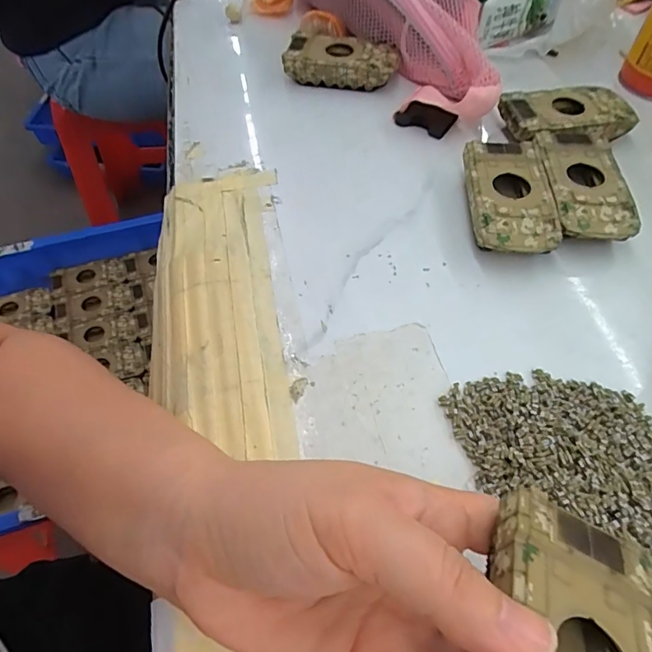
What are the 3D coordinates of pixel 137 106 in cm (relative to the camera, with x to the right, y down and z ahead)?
(-35.2, -40.9, 87.6)

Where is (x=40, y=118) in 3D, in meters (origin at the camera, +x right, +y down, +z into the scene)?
(-0.832, -0.604, 1.371)

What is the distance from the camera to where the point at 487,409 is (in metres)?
0.242

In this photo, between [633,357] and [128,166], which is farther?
[128,166]

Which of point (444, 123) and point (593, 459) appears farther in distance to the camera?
point (444, 123)

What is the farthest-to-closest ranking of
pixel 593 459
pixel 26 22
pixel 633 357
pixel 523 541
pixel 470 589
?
pixel 26 22, pixel 633 357, pixel 593 459, pixel 523 541, pixel 470 589

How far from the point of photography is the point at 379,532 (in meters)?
0.125

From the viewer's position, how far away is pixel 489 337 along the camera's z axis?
0.894ft

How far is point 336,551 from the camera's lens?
12.5cm

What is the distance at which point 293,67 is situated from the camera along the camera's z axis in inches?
15.87

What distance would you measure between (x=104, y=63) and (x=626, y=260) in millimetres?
838

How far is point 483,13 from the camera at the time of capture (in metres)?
0.418

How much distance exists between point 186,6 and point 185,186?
277 millimetres

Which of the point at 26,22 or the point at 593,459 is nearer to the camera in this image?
the point at 593,459

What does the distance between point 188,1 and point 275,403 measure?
47.2 cm

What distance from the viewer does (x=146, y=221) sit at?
645 mm

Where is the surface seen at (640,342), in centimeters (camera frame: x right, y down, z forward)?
(18.2, 1.0, 27.2)

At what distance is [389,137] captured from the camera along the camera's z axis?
1.253 feet

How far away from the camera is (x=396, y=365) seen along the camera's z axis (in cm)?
26.3

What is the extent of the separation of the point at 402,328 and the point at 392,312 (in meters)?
0.013

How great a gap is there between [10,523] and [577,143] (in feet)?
1.870

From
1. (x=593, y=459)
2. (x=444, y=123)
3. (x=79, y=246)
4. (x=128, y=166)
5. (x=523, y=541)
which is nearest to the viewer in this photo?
(x=523, y=541)
